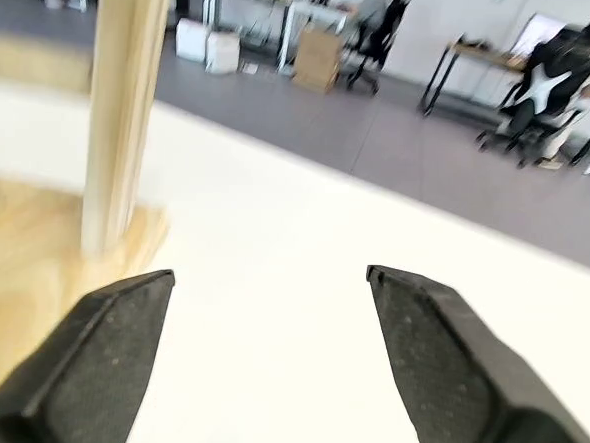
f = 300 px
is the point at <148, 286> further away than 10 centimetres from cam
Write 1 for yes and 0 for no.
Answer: 0
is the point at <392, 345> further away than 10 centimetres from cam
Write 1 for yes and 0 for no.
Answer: 0
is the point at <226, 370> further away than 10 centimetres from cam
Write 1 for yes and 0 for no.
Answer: 1
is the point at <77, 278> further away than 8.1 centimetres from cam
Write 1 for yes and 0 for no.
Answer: 1
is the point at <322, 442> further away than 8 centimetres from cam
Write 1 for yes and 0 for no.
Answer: 1
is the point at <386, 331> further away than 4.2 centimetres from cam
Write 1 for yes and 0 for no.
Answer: 1
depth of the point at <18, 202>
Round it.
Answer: 22 centimetres
